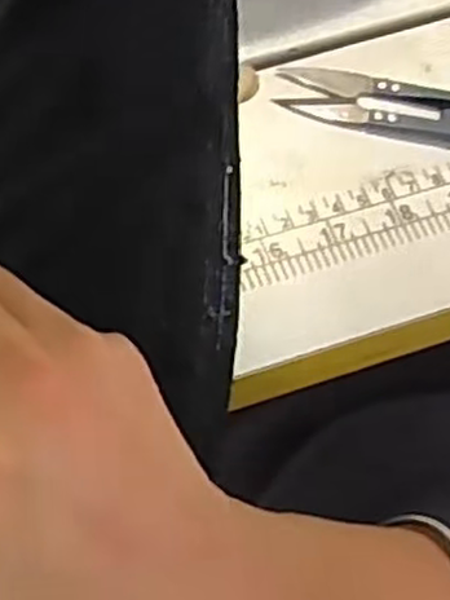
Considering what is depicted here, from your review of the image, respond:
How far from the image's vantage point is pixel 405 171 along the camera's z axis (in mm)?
341

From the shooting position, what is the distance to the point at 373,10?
0.367 m

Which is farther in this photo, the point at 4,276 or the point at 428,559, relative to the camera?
the point at 428,559

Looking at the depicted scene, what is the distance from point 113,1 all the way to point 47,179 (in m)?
0.057

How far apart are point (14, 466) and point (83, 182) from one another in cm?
13.5

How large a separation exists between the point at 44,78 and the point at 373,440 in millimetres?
282

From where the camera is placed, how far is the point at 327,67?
355 millimetres

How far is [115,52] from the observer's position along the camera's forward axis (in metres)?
0.271

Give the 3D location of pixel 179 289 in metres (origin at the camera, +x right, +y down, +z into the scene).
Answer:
(-0.015, -0.003, 0.280)

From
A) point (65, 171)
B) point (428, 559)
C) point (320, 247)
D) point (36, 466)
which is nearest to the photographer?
point (36, 466)

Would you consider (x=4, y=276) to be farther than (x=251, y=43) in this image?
No

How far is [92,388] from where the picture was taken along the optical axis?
0.589 ft

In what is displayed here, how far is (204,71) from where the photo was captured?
0.280m

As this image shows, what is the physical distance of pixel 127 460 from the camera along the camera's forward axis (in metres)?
0.179

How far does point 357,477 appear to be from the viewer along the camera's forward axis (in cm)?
46.9

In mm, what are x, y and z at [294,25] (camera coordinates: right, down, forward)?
(27, -109, 359)

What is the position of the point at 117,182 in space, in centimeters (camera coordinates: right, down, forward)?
(-3.4, -3.7, 27.7)

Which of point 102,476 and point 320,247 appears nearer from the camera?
point 102,476

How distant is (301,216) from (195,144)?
0.203 ft

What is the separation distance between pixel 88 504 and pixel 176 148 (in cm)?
14.2

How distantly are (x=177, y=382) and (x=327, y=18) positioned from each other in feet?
0.564

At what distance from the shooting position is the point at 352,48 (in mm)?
361

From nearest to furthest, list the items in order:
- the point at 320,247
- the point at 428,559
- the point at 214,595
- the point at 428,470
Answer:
1. the point at 214,595
2. the point at 428,559
3. the point at 320,247
4. the point at 428,470
